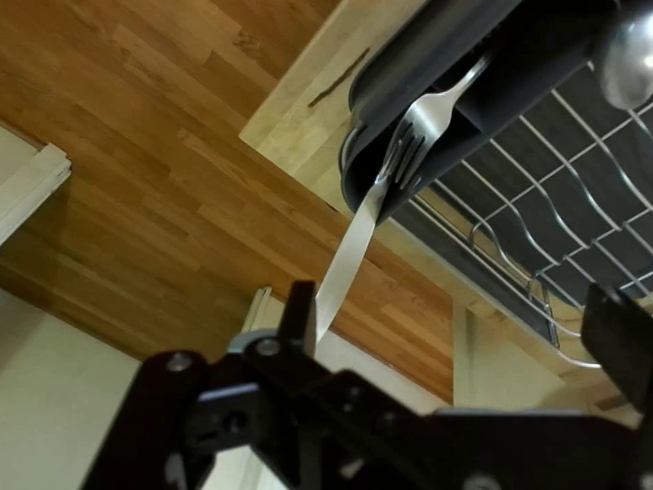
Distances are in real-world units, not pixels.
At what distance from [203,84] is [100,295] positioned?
1251mm

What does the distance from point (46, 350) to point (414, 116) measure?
2.616 m

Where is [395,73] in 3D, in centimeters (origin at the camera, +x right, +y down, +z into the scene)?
(4.8, -11.9, 34.3)

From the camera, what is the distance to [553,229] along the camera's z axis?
46.2 cm

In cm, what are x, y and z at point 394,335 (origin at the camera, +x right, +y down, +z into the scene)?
(28.8, 37.9, 207.9)

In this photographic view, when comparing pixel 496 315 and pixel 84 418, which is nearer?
pixel 496 315

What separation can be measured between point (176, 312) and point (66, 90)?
104.1 cm

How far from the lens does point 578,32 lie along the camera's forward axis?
0.888 ft

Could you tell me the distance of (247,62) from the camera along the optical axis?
4.841 feet

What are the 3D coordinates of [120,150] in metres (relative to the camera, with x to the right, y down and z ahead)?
(-0.717, -0.329, 1.786)

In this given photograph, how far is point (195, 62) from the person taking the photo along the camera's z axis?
1.513m

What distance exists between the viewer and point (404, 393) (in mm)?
2194

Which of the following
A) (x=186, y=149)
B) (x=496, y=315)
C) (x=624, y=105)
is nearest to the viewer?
(x=624, y=105)

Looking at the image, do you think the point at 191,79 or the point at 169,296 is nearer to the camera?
the point at 191,79

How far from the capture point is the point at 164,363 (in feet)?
0.353

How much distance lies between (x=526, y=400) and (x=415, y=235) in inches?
25.71

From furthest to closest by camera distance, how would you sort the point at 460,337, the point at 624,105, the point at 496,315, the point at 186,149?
the point at 186,149 > the point at 460,337 > the point at 496,315 > the point at 624,105

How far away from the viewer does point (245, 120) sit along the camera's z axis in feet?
5.277

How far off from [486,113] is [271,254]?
1689 millimetres

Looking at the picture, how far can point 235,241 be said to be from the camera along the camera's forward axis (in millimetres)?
1956

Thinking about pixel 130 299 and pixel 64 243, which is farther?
pixel 130 299

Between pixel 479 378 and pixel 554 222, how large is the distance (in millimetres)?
664

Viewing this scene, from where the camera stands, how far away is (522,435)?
0.089 metres
